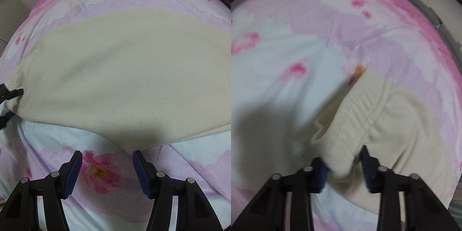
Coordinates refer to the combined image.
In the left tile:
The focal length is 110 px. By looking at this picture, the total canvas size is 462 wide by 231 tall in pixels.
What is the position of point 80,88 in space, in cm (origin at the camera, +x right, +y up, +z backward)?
(-4.9, 3.7, -14.5)

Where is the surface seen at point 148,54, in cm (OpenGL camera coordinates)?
(4.4, 7.9, -12.2)

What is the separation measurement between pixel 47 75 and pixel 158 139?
21.0cm

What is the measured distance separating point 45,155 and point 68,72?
14.9cm

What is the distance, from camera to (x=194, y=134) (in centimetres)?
10.6

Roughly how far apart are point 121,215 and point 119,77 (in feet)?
0.602

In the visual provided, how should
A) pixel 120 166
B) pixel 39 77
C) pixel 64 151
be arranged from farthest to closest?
pixel 39 77
pixel 64 151
pixel 120 166

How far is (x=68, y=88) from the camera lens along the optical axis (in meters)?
0.152

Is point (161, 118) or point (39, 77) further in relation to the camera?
point (39, 77)

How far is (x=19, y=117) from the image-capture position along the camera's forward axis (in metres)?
0.204

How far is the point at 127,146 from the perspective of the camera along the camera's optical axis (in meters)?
0.126

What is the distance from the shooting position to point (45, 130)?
6.45 inches

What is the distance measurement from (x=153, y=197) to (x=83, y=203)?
12.4cm

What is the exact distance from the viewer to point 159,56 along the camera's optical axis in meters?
0.119

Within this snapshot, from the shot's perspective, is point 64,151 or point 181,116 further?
point 64,151

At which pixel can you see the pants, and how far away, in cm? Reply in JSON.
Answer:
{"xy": [115, 80], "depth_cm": 13.2}

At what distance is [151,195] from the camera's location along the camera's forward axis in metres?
0.060

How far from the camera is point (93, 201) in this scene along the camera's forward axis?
0.122 meters
